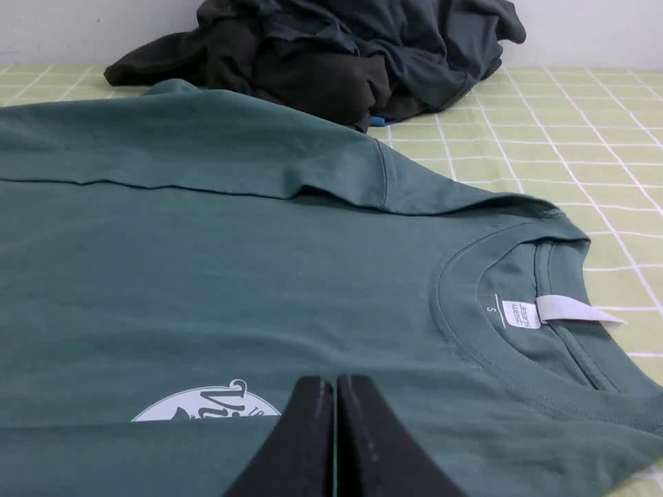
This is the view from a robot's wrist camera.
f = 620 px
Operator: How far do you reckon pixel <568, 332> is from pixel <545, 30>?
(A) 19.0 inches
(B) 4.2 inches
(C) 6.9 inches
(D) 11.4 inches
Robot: (A) 19.0 inches
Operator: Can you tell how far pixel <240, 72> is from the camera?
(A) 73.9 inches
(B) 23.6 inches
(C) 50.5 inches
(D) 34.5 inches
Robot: (B) 23.6 inches
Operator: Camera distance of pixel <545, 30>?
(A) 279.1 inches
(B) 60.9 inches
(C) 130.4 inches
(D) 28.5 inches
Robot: (D) 28.5 inches
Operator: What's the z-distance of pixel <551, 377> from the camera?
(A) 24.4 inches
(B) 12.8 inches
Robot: (B) 12.8 inches
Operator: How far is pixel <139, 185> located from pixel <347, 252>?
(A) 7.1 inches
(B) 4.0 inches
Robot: (A) 7.1 inches
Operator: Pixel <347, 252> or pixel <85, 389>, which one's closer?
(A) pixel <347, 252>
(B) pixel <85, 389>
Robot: (B) pixel <85, 389>
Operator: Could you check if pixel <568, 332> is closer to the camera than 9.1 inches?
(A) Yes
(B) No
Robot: (B) No
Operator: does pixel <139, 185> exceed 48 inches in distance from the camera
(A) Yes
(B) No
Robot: (B) No
